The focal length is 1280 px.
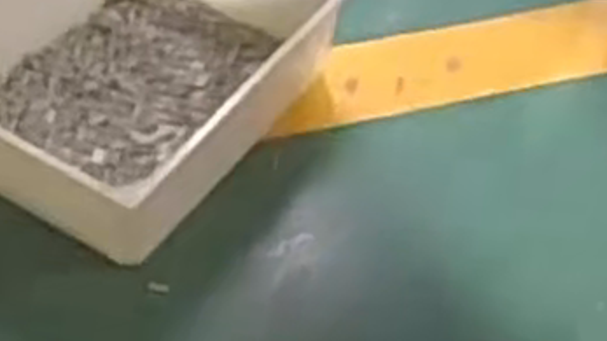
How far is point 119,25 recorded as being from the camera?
4.085 feet

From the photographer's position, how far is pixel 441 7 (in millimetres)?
1297

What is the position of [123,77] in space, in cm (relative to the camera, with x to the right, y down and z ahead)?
(-17.1, -8.8, 120.4)

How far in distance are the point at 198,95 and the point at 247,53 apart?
0.063m

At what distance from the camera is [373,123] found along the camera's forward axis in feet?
3.851

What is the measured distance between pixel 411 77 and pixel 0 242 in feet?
1.390

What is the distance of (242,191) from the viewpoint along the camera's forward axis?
1130 millimetres

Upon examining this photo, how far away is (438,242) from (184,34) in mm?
353

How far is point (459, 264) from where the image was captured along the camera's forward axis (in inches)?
40.34

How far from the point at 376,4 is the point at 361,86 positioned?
0.405ft

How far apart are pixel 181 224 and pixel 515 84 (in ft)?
1.161

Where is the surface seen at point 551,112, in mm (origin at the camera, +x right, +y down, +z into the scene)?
(230, -54, 1196)

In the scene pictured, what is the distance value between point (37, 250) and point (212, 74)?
0.275 meters

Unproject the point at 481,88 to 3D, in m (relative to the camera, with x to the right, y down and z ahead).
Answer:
(0.169, -0.078, 1.218)

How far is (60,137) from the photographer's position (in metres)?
1.142

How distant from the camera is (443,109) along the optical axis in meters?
1.188

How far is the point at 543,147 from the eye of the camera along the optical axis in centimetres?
119.2

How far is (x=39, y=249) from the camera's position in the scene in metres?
1.037
